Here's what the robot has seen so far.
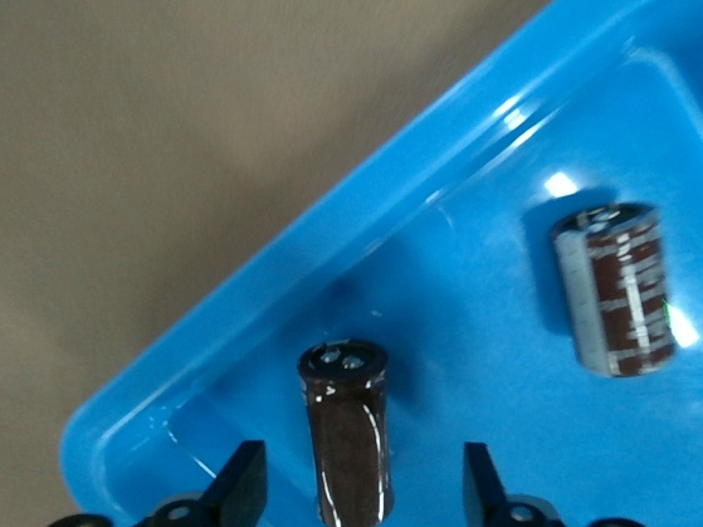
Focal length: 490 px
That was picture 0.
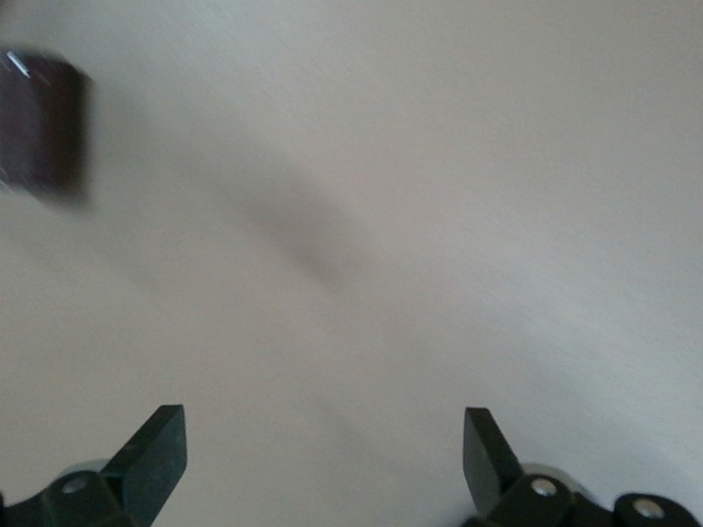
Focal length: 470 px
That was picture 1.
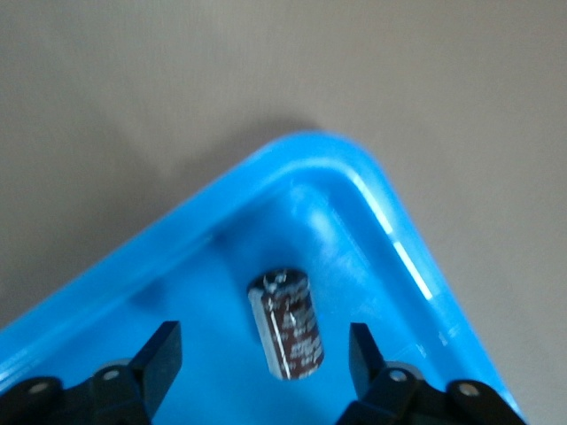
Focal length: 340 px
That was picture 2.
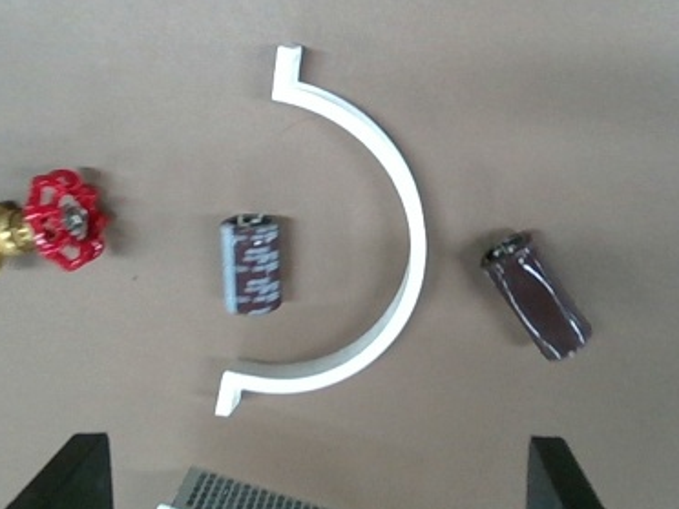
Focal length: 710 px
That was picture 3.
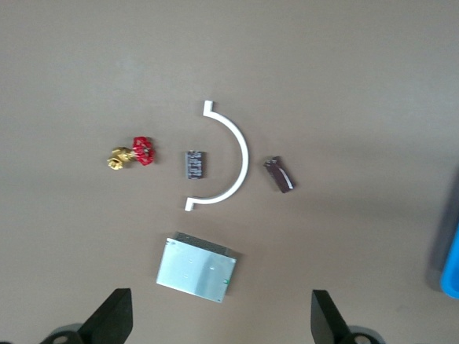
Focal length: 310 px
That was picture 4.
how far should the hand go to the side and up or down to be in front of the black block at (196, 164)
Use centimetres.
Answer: 7 cm to the left, 8 cm up
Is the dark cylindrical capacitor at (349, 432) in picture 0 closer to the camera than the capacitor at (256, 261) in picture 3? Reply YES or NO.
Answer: YES
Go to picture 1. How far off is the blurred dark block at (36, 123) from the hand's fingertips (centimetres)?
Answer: 18 cm
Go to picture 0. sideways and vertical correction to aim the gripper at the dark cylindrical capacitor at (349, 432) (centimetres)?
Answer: 0 cm to the left, 2 cm up
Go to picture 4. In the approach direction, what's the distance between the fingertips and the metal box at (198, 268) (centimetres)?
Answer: 39 cm
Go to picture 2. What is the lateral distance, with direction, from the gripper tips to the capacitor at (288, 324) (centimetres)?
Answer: 1 cm to the right
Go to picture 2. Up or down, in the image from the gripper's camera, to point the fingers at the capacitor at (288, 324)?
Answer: Up
